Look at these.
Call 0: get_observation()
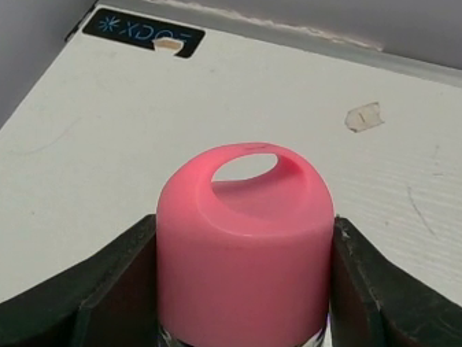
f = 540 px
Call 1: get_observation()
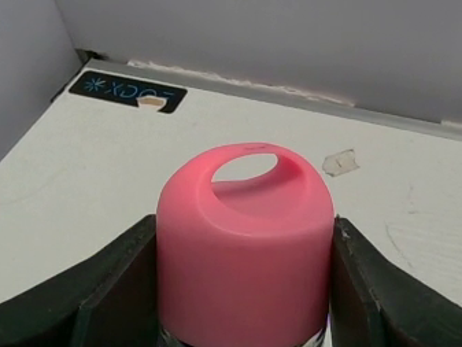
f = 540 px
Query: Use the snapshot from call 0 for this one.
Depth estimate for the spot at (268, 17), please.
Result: 18.9 inches.
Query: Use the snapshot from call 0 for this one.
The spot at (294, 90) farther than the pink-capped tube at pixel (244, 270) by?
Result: 12.2 inches.
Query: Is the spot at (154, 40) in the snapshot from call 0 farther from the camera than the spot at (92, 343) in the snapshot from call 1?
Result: Yes.
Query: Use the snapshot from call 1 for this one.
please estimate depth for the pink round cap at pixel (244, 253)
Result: 4.5 inches.
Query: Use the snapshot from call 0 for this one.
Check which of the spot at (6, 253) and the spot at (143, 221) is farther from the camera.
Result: The spot at (6, 253).
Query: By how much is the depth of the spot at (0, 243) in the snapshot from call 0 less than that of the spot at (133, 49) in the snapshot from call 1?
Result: 6.2 inches.
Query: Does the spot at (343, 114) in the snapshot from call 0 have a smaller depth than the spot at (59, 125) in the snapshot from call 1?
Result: Yes.
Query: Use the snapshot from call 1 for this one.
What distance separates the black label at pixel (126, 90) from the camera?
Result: 20.1 inches.
